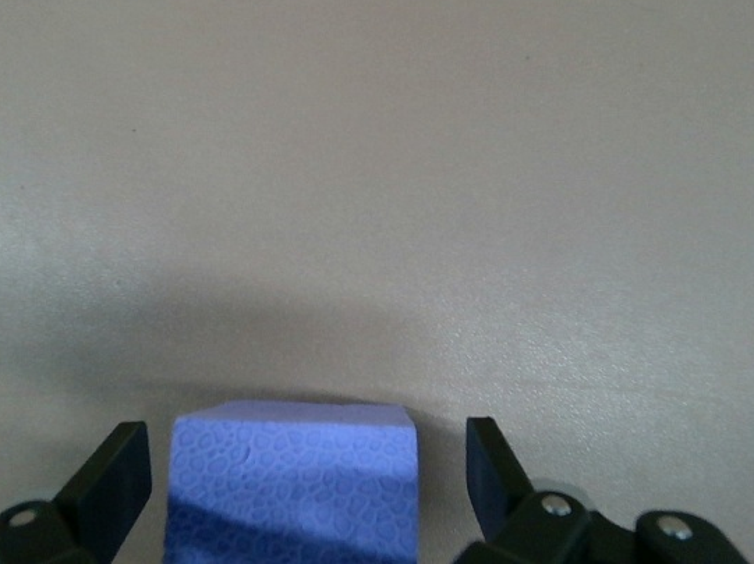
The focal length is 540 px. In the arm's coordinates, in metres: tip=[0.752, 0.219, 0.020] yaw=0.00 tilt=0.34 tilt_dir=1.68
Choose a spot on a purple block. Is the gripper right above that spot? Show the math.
Purple block: pixel (293, 481)
Going straight down, the gripper lands at: (309, 428)
Offset right in the image ~ 0.000 m
Offset up in the image ~ -0.008 m
Image right, in the arm's axes = (cos(yaw), sin(yaw)) = (cos(0.00), sin(0.00)) = (1.000, 0.000)
Image up, in the arm's axes = (-sin(yaw), cos(yaw)) = (0.000, 1.000)
Move = offset right * image right + offset up * image up = 0.000 * (1.000, 0.000) + (-0.008) * (0.000, 1.000) = (0.000, -0.008) m
New position = tip + move = (0.752, 0.219) + (0.000, -0.008) = (0.752, 0.211) m
Length of the move = sqrt(0.000**2 + (-0.008)**2) = 0.008 m
Lined up (within 0.02 m)? 0.008 < 0.02, so yes
